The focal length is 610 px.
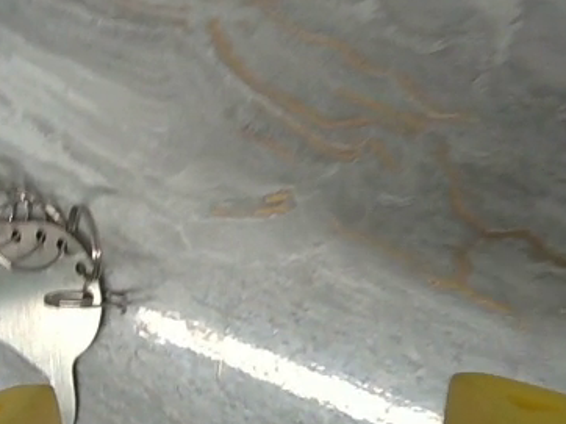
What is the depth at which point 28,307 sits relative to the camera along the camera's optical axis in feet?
0.627

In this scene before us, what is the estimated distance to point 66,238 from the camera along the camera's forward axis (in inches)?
7.18

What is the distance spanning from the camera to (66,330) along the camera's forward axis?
0.608 feet

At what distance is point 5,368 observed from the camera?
0.199 metres

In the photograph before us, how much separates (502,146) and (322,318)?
2.33 inches

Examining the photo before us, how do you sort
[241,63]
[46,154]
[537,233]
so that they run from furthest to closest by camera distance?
[46,154] > [241,63] > [537,233]

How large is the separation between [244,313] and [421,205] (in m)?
0.055

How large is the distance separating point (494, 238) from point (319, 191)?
41mm

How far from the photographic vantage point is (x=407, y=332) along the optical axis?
148 millimetres

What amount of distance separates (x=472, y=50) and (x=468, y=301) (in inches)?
2.20

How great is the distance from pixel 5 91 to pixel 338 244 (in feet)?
0.384

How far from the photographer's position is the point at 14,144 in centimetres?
18.7

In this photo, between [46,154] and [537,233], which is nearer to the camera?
[537,233]

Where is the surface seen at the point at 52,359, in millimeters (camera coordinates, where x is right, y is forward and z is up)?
(-72, 189, -46)

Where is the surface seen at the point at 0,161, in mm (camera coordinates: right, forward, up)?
(-91, 190, 16)

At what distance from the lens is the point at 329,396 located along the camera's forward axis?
6.19 inches

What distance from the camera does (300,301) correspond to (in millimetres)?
157

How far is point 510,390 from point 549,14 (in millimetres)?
81

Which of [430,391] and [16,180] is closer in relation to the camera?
[430,391]

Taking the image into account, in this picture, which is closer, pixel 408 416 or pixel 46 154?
pixel 408 416

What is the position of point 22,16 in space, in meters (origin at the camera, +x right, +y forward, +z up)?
(-0.081, 0.181, 0.060)

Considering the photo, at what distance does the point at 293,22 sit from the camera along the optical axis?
0.149 m

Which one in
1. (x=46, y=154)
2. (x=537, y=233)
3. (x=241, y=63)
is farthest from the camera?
(x=46, y=154)
